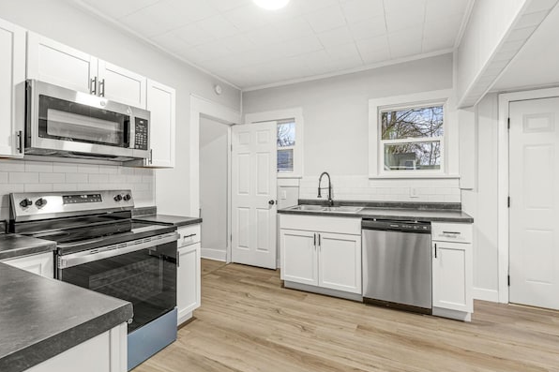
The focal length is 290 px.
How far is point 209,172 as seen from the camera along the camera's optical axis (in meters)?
4.61

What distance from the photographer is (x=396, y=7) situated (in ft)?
7.74

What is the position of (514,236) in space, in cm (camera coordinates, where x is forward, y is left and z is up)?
(286, -239, -51)

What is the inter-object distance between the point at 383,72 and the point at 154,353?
362cm

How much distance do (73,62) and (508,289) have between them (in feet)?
14.0

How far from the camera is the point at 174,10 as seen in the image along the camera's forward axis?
2418 mm

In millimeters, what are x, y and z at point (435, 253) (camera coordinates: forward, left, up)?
(2560, -1418, -611)

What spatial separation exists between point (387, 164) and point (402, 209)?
0.60 meters

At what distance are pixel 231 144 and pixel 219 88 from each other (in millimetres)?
824

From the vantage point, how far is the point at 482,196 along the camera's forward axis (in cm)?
296

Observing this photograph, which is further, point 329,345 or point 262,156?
point 262,156

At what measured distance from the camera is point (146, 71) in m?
2.89

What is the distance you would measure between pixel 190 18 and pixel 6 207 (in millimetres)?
2000

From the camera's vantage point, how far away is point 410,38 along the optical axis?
9.38 feet

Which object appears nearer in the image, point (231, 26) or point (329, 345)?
point (329, 345)

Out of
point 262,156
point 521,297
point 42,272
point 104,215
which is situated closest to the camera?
point 42,272

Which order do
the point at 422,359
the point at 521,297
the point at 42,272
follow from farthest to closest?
1. the point at 521,297
2. the point at 422,359
3. the point at 42,272

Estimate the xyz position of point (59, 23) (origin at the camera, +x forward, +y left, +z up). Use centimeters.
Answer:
(221, 167, 124)

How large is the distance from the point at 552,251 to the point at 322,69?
3121mm

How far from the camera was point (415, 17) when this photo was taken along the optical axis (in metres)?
2.48

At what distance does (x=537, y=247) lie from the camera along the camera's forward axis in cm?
277

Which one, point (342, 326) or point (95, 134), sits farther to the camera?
point (342, 326)

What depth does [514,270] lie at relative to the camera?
2.85 metres
